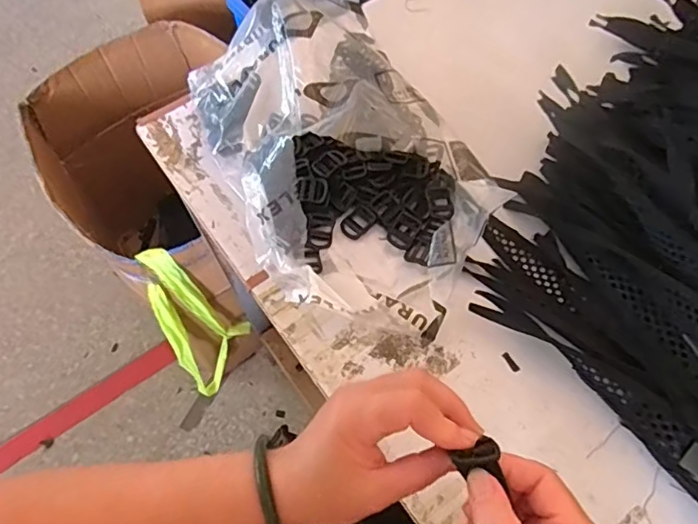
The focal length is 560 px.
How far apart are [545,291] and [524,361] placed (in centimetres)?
7.2

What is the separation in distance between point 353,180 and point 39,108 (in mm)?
788

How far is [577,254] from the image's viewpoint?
0.523 metres

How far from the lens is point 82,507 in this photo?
32.9cm

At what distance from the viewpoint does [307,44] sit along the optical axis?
25.15 inches

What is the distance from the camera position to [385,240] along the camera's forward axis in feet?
1.854

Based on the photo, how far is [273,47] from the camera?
57.2 cm

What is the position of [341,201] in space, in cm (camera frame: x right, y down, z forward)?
(-0.7, -6.2, 57.4)

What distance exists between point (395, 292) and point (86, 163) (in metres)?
0.954

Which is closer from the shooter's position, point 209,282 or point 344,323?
point 344,323

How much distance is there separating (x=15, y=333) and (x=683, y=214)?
1.414 m

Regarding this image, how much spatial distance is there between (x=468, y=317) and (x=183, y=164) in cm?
35.4

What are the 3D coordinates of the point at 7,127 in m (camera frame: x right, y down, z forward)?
(-0.979, -0.386, 1.607)

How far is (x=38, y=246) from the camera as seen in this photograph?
4.752 feet

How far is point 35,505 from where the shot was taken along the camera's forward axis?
1.065 ft

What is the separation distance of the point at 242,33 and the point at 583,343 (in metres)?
0.470

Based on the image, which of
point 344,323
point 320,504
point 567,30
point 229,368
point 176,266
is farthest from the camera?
point 229,368

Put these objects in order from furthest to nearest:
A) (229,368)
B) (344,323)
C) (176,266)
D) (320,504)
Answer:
(229,368) → (176,266) → (344,323) → (320,504)

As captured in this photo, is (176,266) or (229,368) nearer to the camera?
(176,266)

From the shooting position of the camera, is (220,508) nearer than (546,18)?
Yes

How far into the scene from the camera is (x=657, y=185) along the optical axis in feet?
1.460

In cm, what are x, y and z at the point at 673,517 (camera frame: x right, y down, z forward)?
(24.9, 19.6, 43.0)

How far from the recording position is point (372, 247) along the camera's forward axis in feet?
1.853
